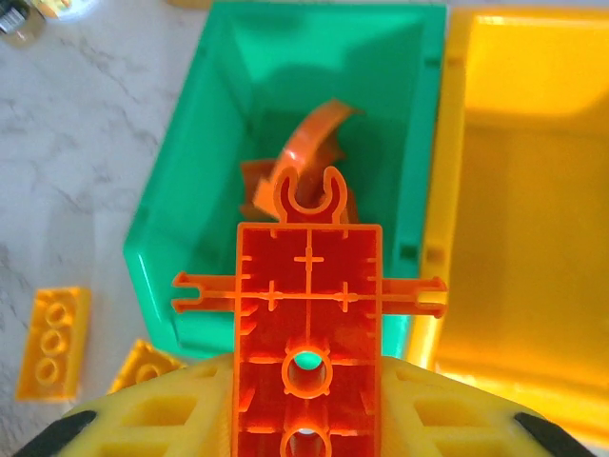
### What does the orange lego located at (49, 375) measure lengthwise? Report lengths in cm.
Roughly 6.4 centimetres at its longest.

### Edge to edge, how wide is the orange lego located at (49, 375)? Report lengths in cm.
3.4 centimetres

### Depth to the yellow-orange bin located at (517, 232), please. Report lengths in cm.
Looks like 20.8 centimetres.

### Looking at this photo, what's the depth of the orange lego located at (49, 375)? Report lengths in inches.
It's 8.4 inches away.

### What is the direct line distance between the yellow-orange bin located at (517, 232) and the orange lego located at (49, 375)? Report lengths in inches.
Estimated: 11.0 inches.

